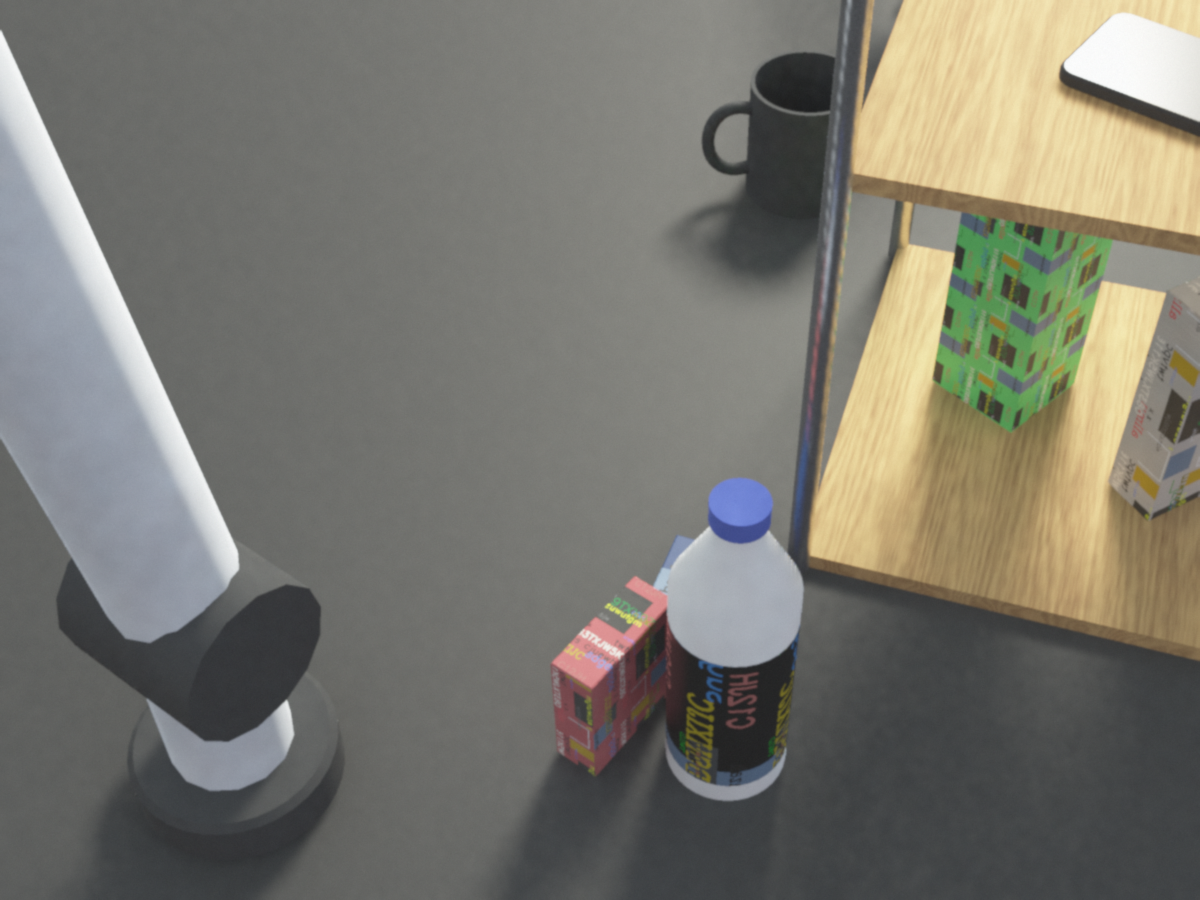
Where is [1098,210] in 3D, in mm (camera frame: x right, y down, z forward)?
(234, -113, 759)

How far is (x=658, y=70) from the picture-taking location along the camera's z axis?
1.377 m

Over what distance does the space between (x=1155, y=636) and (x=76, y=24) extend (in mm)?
1060

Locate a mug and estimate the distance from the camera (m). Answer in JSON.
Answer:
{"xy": [782, 134], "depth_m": 1.186}

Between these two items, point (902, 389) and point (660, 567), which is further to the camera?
point (902, 389)

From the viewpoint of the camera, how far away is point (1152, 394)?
95.8 cm

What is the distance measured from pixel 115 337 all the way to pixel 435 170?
0.681 m

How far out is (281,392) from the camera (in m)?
1.121

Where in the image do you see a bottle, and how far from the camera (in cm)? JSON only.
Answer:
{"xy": [731, 648], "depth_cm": 79.0}

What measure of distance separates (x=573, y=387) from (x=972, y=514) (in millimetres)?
285

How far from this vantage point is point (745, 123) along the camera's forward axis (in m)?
1.322

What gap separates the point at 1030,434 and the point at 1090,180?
315mm

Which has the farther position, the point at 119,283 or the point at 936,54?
the point at 119,283

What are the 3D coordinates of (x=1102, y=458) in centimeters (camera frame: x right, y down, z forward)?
(32.6, 0.6, 104.6)

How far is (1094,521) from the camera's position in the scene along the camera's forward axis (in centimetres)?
101.0

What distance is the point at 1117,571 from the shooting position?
98.2cm

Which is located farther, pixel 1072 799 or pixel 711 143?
pixel 711 143

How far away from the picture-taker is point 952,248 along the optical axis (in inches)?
47.61

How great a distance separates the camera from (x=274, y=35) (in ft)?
4.685
